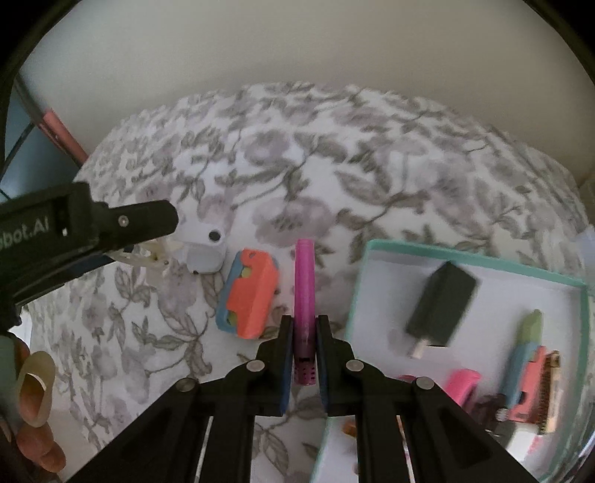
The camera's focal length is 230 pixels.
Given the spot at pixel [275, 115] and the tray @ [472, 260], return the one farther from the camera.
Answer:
The spot at pixel [275, 115].
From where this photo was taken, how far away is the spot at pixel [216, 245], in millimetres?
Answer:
167 millimetres.
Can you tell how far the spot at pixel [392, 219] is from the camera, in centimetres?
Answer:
18.9 centimetres.
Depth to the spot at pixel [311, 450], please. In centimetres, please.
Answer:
13.1 centimetres.
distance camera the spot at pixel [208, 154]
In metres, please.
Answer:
0.266 metres.
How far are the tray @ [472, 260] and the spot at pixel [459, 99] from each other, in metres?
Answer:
0.316 metres.
